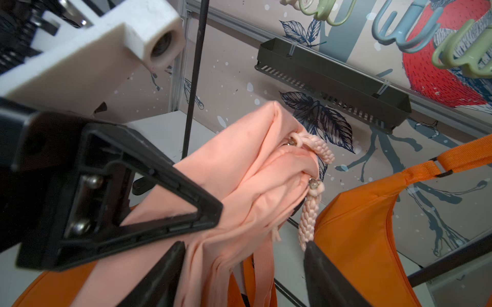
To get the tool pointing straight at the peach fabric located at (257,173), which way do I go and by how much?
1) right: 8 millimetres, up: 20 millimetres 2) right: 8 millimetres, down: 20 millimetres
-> 1)
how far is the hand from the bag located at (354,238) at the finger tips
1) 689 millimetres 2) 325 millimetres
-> 2)
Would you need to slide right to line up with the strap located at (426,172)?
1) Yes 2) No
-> 1)
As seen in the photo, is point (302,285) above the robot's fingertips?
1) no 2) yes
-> 1)
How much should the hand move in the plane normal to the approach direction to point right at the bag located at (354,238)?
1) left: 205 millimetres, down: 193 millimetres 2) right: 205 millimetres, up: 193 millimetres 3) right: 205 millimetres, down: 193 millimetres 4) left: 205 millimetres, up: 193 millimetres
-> 3)
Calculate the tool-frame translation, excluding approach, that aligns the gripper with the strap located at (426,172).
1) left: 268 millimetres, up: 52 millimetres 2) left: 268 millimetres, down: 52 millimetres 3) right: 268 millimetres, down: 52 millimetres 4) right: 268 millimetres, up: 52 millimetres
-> 3)
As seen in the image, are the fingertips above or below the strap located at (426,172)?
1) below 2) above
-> 1)
